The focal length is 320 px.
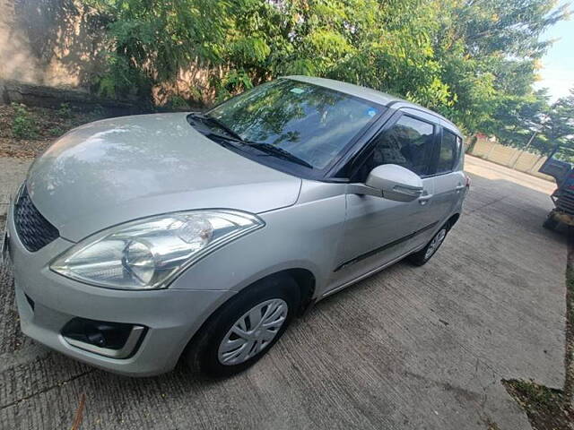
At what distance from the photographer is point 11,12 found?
13.8 feet

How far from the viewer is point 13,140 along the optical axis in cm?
393

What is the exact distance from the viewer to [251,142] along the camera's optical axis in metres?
2.10

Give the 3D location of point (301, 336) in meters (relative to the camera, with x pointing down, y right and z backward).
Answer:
(0.88, 0.11, -2.32)

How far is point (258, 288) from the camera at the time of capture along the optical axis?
5.18 feet

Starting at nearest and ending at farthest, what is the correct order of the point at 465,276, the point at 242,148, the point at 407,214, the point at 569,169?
the point at 242,148, the point at 407,214, the point at 465,276, the point at 569,169

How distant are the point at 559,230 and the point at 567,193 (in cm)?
106

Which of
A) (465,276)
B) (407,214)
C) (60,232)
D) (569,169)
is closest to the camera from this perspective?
(60,232)

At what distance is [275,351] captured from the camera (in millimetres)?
2148

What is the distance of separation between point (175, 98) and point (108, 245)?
4750mm

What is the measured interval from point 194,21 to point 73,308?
3920 millimetres

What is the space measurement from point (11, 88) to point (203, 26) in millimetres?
2806

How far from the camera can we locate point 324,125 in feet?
7.24

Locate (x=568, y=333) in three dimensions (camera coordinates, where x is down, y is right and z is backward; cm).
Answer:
(123, 292, -333)

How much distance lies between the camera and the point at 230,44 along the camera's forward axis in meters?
4.71

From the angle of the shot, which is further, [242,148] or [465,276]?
[465,276]

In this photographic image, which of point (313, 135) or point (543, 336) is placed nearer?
point (313, 135)

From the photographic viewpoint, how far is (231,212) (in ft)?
4.71

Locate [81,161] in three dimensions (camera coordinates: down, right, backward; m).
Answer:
(-0.27, -1.05, -1.64)

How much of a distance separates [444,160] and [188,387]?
2846mm

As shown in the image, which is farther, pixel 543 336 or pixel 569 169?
pixel 569 169

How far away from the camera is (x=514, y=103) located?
76.5 feet

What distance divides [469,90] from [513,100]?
1796cm
